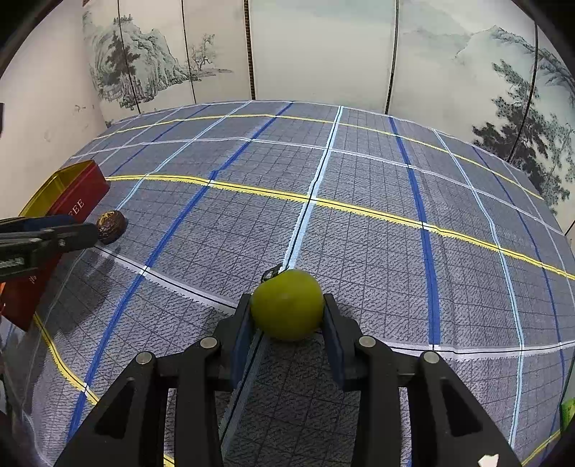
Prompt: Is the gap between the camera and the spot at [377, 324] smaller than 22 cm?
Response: Yes.

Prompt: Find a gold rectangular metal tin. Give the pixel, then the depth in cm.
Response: Not in this picture.

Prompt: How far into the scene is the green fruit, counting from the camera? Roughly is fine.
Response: About 10 cm.

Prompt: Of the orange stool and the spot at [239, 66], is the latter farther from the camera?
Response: Orange stool not found.

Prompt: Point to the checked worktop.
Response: [359, 222]

